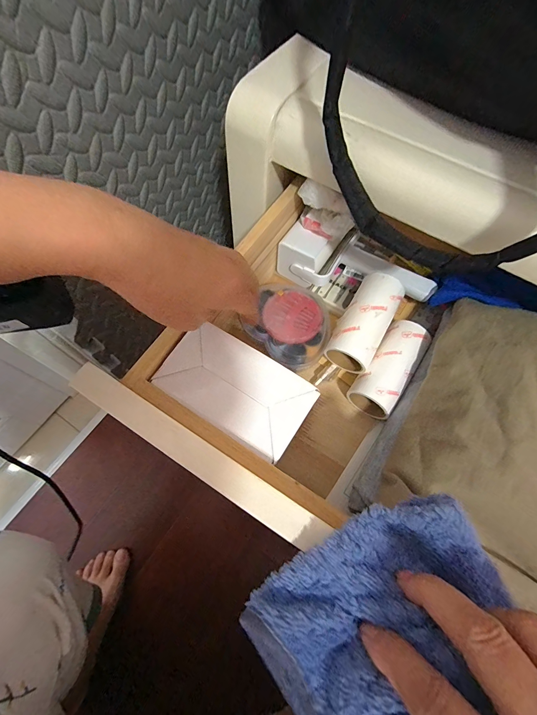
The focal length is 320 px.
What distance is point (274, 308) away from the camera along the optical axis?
0.351 meters

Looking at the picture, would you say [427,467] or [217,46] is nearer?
[427,467]

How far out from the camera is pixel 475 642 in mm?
119

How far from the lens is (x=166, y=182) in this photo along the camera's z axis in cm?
39.7

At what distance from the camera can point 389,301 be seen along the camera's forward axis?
0.325m

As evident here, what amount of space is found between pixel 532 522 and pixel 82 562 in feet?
2.101

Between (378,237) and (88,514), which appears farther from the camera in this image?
(88,514)

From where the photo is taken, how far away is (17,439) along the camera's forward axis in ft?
1.979

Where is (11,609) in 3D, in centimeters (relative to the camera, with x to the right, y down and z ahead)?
(-18.9, 18.5, 23.5)

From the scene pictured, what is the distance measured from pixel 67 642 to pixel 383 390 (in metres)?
0.365

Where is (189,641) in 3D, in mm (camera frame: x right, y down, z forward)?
(-131, 469, 529)

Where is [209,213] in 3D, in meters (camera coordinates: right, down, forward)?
(-0.093, -0.228, 0.507)

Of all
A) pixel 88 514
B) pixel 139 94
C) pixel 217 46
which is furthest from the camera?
pixel 88 514

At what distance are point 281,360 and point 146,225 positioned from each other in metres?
0.211

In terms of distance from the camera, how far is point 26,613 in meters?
0.241

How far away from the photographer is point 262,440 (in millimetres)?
247

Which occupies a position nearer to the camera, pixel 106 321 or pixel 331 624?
pixel 331 624

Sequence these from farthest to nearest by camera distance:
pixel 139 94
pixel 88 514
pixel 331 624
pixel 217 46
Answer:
pixel 88 514, pixel 217 46, pixel 139 94, pixel 331 624

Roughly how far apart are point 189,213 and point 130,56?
0.190 metres

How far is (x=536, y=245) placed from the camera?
0.208m

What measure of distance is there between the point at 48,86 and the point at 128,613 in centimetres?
68.9

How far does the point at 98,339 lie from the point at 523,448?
47.3cm

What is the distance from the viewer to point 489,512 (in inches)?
8.87
